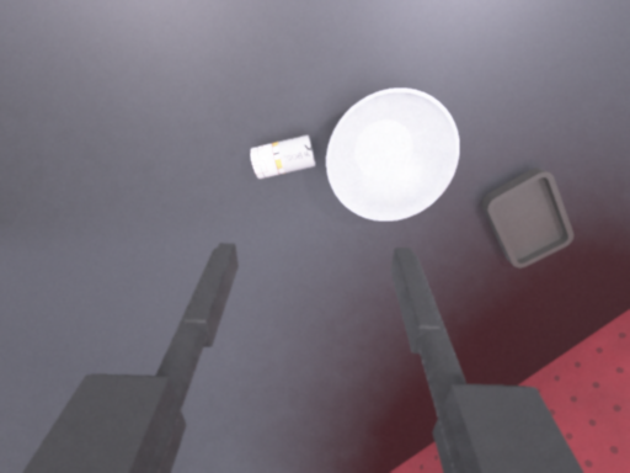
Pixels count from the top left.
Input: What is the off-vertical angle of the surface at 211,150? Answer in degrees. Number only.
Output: 90
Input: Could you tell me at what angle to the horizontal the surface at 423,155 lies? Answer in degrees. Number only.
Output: 44
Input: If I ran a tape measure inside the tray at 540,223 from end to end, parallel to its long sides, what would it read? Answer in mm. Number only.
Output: 81
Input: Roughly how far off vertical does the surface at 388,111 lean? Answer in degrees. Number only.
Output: 47
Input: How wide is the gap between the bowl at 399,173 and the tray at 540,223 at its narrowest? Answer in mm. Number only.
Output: 64
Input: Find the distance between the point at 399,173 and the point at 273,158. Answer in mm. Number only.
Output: 115
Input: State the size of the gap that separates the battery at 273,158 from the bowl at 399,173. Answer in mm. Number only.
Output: 13
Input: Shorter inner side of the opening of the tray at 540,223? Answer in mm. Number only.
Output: 52
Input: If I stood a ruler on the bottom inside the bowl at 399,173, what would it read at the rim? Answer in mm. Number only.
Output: 35
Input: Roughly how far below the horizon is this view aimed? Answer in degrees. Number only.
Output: 63
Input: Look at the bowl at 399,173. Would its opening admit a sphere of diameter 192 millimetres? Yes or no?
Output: No.
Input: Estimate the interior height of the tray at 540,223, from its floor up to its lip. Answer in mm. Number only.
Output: 8
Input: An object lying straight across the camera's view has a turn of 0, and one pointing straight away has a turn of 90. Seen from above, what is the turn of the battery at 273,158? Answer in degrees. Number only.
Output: 13
